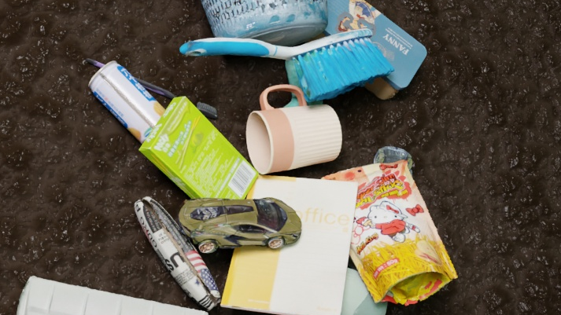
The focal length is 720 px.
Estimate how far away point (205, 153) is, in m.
0.901
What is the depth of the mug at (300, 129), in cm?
96.9
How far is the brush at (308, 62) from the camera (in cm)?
91.4
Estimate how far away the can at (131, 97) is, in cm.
93.0
